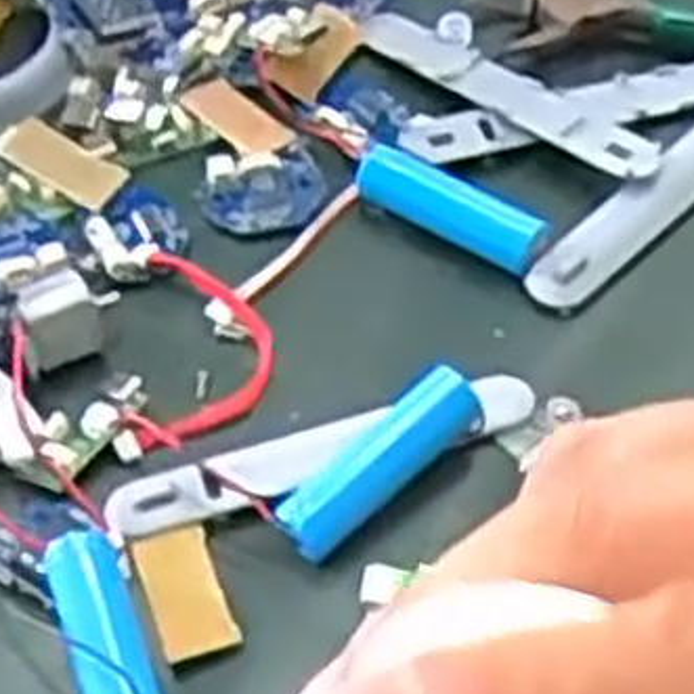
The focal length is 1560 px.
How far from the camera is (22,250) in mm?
375

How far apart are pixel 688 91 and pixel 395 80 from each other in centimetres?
7.7

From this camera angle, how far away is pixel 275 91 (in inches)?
16.06

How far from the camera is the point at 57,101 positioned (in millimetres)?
407

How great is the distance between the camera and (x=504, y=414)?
345mm

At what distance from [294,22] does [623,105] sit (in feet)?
0.285

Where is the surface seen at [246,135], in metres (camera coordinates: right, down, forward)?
(-0.026, -0.054, 0.399)

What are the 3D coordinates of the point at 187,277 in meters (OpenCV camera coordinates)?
(-0.038, -0.016, 0.370)

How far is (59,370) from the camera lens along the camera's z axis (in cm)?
35.4

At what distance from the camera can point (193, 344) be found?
0.365 m

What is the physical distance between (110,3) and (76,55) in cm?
1.8

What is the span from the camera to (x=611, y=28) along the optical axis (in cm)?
41.6

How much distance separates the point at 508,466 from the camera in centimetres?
33.9

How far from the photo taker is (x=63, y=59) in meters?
0.405

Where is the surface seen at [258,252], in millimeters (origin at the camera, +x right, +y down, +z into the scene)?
(-21, -23, 380)
